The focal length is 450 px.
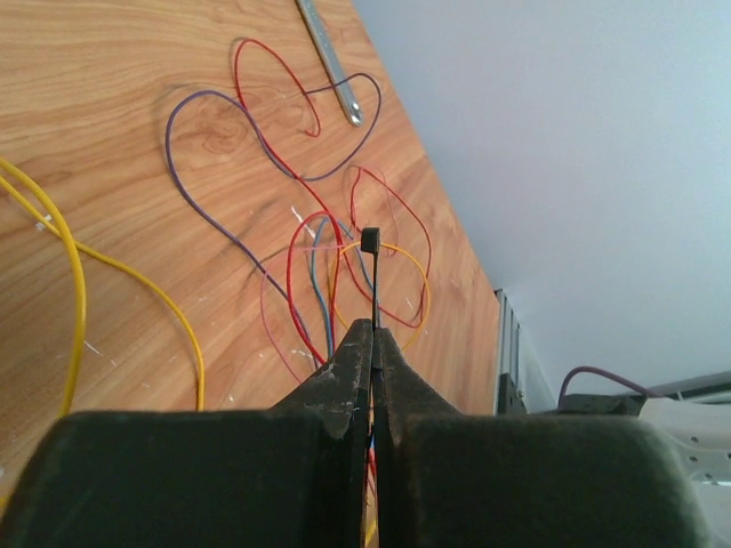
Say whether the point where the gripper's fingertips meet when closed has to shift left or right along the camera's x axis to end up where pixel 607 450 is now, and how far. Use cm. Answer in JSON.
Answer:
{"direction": "right", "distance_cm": 1.8}

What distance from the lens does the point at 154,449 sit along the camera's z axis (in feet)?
0.108

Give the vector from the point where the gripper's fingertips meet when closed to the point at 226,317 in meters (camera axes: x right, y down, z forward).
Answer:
(-0.067, 0.000, 0.058)

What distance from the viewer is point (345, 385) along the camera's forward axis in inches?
3.61

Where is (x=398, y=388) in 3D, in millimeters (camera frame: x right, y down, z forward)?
(5, 22, 89)

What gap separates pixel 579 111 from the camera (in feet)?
1.995

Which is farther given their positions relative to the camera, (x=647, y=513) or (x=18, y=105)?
(x=18, y=105)

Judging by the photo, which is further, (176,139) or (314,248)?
(314,248)

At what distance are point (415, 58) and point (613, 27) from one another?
0.840ft

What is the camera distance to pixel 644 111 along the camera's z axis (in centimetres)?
58.7

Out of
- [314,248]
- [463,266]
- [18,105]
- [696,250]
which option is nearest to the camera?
[18,105]

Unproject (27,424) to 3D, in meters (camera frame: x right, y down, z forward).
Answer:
(-0.100, 0.042, 0.128)

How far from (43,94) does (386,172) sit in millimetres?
327

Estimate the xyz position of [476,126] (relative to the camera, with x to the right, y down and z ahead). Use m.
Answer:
(0.153, -0.223, 0.651)

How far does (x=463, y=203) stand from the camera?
0.709 metres

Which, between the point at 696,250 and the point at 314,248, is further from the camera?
the point at 696,250

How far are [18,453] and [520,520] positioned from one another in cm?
14.8

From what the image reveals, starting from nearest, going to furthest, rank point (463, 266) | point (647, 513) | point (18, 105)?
point (647, 513)
point (18, 105)
point (463, 266)

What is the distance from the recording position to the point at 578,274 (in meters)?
0.715

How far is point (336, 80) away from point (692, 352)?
70.9 cm

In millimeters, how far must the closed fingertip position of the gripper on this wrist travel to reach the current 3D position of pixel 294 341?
104

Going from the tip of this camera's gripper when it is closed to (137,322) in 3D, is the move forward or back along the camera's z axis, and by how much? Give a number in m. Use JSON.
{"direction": "forward", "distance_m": 0.019}

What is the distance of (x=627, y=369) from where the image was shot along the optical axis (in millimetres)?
769

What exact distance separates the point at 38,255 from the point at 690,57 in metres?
0.701

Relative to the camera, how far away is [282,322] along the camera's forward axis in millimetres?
241

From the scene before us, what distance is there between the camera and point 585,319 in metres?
0.748

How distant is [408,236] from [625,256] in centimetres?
42.1
